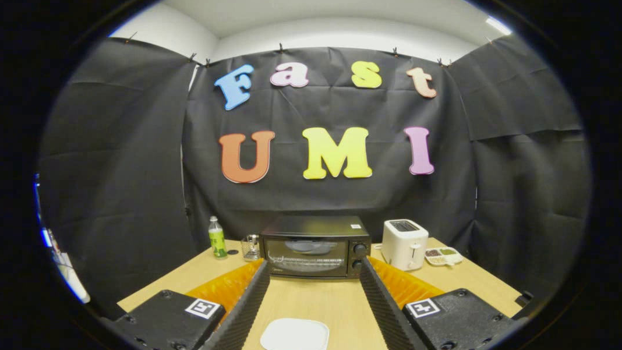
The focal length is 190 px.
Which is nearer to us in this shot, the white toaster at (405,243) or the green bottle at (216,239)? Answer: The white toaster.
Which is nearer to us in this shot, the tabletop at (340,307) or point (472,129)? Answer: The tabletop at (340,307).
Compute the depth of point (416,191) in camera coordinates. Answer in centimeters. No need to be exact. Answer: Roughly 92cm.
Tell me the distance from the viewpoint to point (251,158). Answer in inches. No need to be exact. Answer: Roughly 38in.
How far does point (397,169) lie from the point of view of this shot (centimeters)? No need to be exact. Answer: Roughly 93cm.
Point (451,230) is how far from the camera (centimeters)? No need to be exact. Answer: Roughly 88cm.
